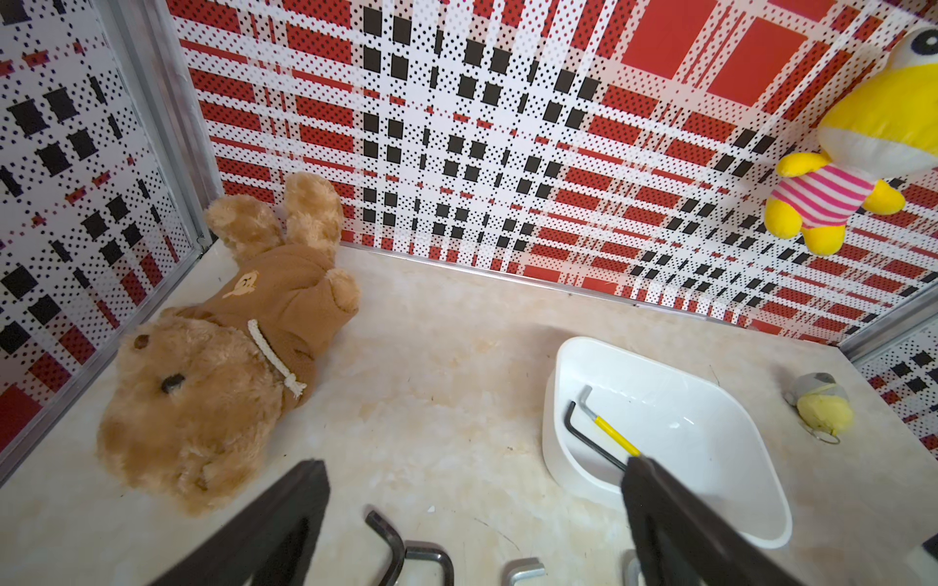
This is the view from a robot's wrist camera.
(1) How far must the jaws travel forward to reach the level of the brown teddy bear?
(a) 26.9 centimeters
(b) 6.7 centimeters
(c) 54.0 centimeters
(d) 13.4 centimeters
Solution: d
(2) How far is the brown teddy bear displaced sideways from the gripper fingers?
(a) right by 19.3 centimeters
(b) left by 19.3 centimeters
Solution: b
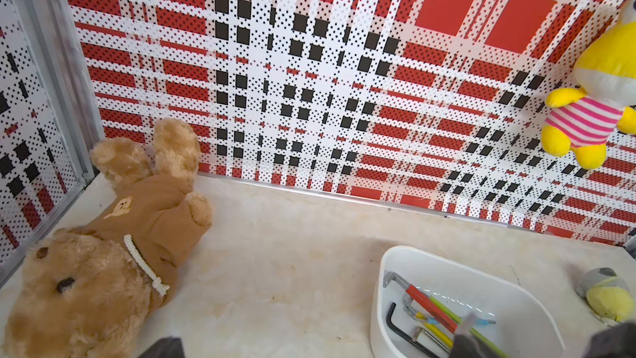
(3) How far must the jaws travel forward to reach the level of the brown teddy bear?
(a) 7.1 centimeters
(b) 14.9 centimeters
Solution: b
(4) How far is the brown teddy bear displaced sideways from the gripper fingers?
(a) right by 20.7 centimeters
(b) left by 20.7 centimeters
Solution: b
